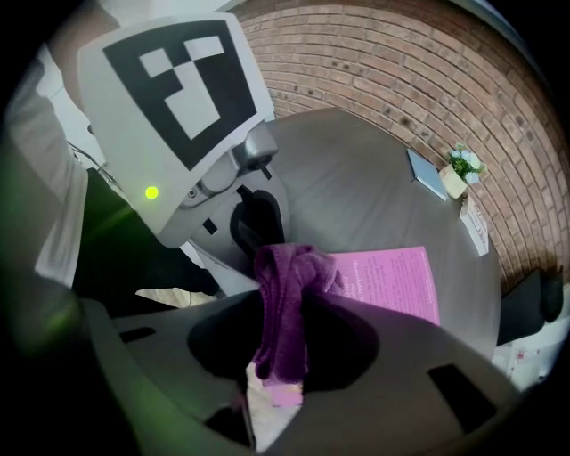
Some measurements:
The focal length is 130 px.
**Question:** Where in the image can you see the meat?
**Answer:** This photo doesn't show any meat.

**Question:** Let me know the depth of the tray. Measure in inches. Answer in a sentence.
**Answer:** This photo doesn't show any tray.

